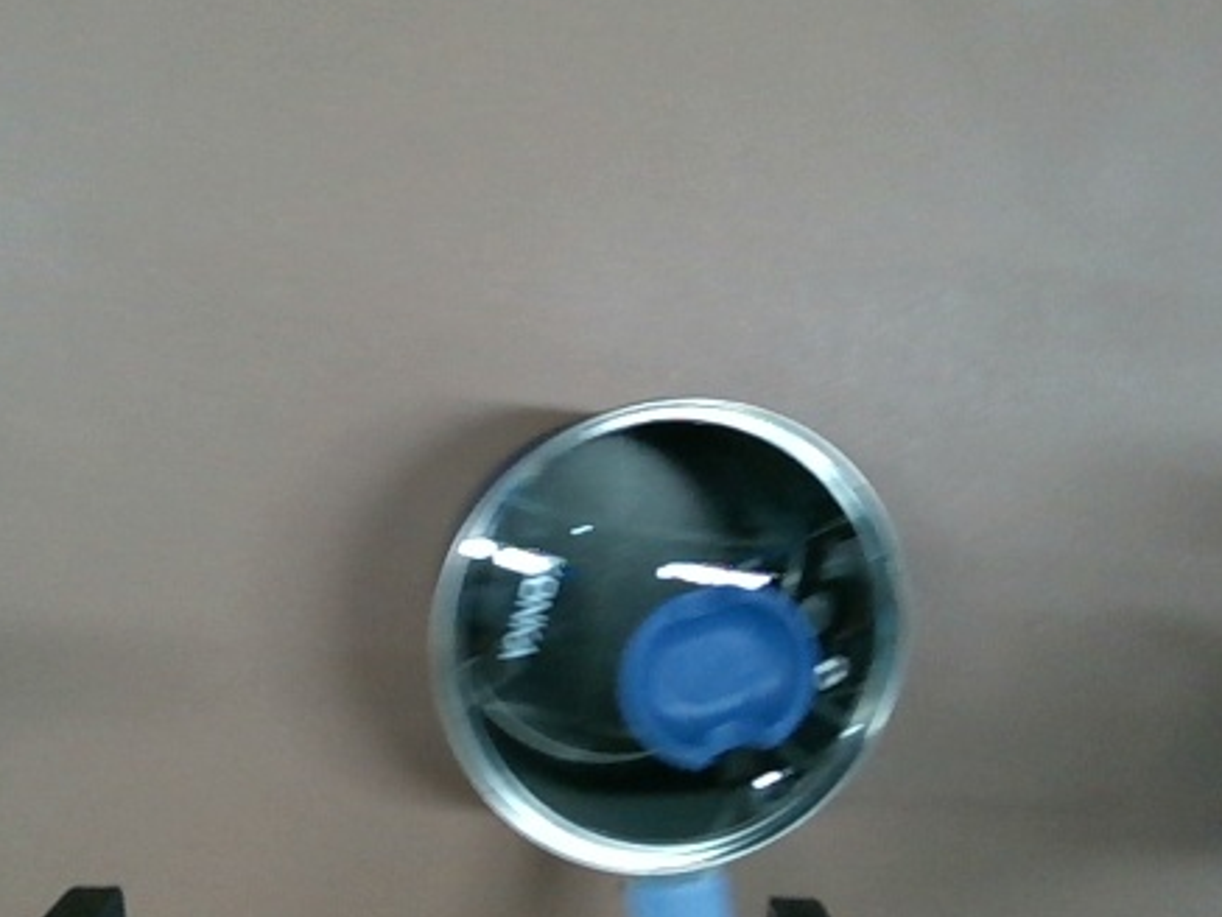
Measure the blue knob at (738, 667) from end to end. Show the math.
Physical size ≈ 6.5 cm
Edge pixels: (619, 703), (818, 644)
Size in the image = √((818 - 619)² + (703 - 644)²) = 208 px
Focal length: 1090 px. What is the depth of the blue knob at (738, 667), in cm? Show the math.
Depth = focal length × physical size / size in the image = 1090 × 6.5 / 208 = 34.1 cm
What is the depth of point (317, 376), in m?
0.435
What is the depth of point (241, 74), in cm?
41.6
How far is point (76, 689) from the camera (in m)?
0.437
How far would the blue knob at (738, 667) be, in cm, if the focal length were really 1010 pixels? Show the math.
Depth = focal length × physical size / size in the image = 1010 × 6.5 / 208 = 31.6 cm
